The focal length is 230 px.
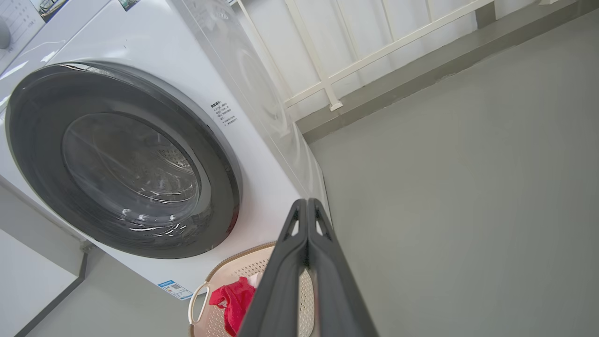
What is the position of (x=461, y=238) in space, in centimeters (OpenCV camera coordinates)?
(37.4, 11.5, 52.2)

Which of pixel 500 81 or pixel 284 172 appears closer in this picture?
pixel 284 172

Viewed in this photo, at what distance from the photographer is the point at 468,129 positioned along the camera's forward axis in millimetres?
780

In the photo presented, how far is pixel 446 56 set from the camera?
1130 millimetres

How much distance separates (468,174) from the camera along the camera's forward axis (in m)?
0.646

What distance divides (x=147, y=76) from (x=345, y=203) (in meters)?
0.649

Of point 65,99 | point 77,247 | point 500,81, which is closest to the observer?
point 65,99

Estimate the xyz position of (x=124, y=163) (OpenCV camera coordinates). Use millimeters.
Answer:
(-417, -59, 543)

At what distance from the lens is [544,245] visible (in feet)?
1.388

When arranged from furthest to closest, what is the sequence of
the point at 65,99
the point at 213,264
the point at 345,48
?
the point at 345,48, the point at 213,264, the point at 65,99

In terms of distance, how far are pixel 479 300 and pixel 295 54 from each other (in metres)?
1.299

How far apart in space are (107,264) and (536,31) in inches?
109.71

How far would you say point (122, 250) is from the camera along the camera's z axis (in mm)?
599

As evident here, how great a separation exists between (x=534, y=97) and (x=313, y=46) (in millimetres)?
918

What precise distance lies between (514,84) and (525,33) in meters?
0.421

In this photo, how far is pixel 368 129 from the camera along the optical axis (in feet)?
3.772

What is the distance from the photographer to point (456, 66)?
108.7 cm

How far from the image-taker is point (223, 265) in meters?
0.659

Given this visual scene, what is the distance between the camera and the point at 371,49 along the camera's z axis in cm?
122.2

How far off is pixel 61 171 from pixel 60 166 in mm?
12

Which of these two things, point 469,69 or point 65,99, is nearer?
point 65,99

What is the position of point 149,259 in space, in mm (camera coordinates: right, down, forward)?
(-440, 209, 672)
